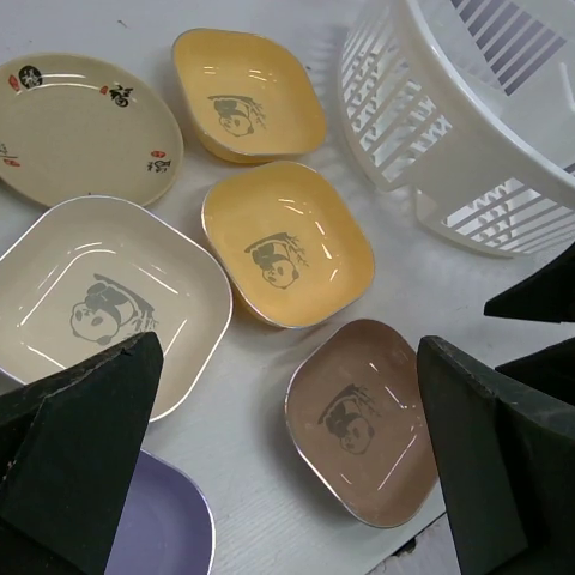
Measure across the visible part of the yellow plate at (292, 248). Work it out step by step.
Real size ≈ 14.2 cm
Edges: (245, 173), (333, 313)
Size in pixels = √((333 - 245)² + (313 - 173)²) = 165 px
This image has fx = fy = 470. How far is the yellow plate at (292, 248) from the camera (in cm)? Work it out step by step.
Distance = focal length · real size / size in pixels = 470 · 14.2 / 165 = 40.4 cm
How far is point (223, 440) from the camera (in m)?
0.344
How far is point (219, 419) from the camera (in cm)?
34.8
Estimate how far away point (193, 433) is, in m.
0.336
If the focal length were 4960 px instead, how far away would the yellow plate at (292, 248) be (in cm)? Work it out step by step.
Distance = focal length · real size / size in pixels = 4960 · 14.2 / 165 = 426.9 cm
